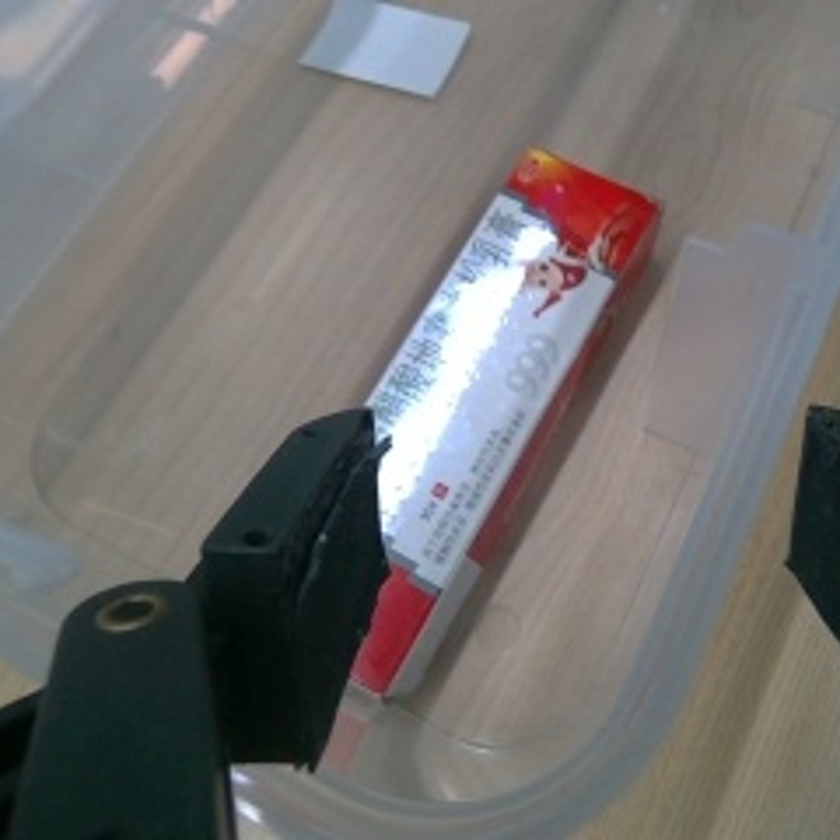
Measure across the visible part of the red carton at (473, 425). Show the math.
Real size ~ 4.1 cm
Opposite edges: (384, 378), (533, 457)
Apparent size = sqrt((533 - 384)**2 + (457 - 378)**2) = 169 px
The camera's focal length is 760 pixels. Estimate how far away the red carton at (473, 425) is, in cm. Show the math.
Depth = focal length * real size / apparent size = 760 * 4.1 / 169 = 18.4 cm
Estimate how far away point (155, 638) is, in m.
0.07
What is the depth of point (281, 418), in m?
0.22
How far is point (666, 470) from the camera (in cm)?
20.5
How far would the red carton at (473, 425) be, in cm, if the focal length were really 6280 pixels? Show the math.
Depth = focal length * real size / apparent size = 6280 * 4.1 / 169 = 152.4 cm
